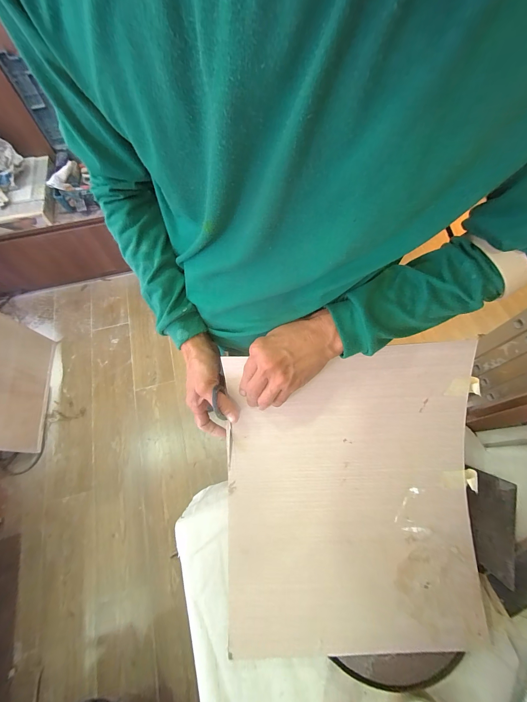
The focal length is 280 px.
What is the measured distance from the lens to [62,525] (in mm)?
1145

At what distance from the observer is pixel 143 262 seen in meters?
0.375

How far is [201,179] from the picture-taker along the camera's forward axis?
0.784 feet

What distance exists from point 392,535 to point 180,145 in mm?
508

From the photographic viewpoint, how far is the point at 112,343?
1511 mm

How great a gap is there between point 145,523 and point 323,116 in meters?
1.407

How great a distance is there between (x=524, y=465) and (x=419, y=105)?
554 millimetres

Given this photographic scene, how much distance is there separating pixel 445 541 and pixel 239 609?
0.291 metres

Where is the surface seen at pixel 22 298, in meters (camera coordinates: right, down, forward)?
(-1.418, -0.308, 1.638)

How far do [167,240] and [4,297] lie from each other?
1.861m

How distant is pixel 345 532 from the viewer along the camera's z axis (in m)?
0.385

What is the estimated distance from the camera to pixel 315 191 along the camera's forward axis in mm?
202

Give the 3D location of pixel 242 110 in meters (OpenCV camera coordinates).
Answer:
(-0.012, -0.143, 0.165)

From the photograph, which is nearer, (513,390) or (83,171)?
(513,390)

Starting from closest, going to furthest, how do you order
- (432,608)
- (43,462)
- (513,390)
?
(432,608), (513,390), (43,462)

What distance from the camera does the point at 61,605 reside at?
1.036 meters

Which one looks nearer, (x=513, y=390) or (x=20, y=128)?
(x=513, y=390)

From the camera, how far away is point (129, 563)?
1091 mm

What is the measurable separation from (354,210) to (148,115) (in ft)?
0.531

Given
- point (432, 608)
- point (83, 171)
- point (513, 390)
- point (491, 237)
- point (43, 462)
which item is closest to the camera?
point (491, 237)

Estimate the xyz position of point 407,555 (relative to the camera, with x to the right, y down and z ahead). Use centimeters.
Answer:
(19.6, 27.9, 37.9)

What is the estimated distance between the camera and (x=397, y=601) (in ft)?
1.195

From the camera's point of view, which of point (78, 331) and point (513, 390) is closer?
point (513, 390)
